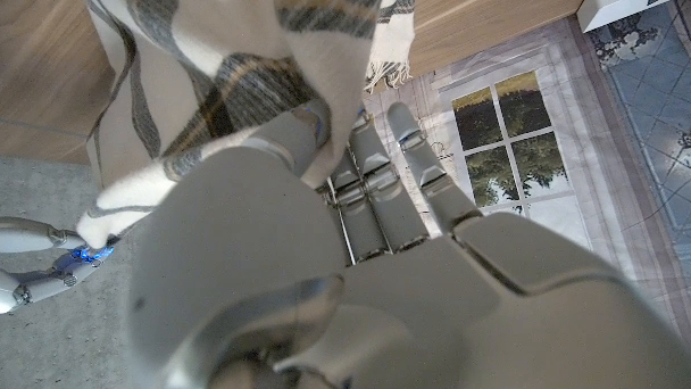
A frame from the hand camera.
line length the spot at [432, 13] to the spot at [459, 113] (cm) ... 21.8
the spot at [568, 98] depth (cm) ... 50.8
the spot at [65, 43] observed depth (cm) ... 38.3
